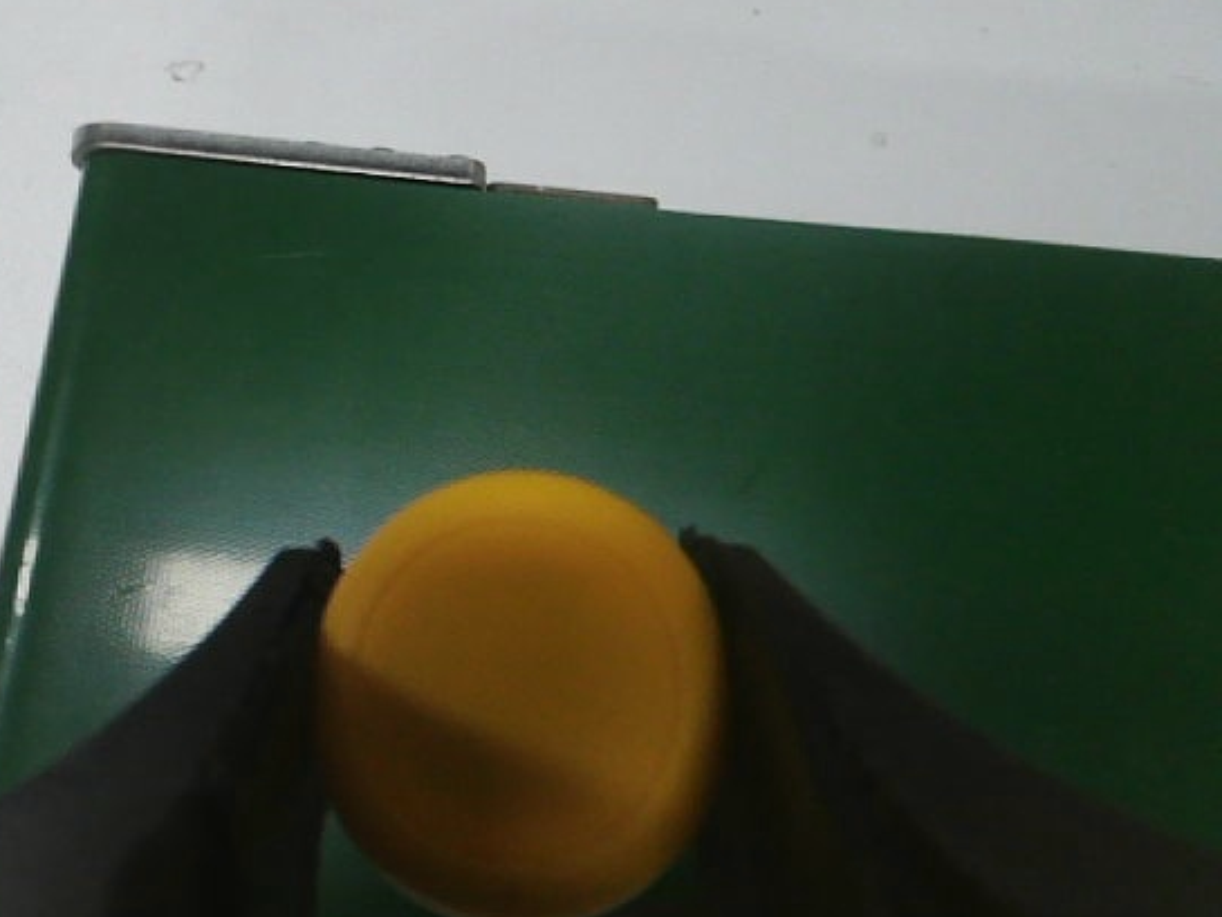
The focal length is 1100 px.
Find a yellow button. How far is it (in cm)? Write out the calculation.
Location: (521, 664)
Endpoints: (319, 699), (723, 699)
Span in the image = 723 - 319 = 404 px
True span: about 3.9 cm
Depth = focal length * true span / span in the image = 1100 * 3.9 / 404 = 10.6 cm
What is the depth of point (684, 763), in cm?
10.2
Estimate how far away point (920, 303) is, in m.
0.203
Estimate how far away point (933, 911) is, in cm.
6.7
